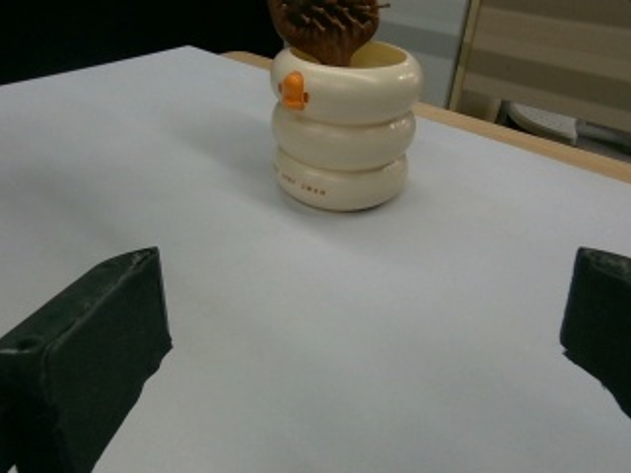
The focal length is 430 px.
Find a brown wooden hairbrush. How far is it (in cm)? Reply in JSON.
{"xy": [326, 26], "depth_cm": 27.5}
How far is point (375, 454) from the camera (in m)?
0.173
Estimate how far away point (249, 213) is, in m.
0.303
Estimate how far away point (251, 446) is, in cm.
17.4
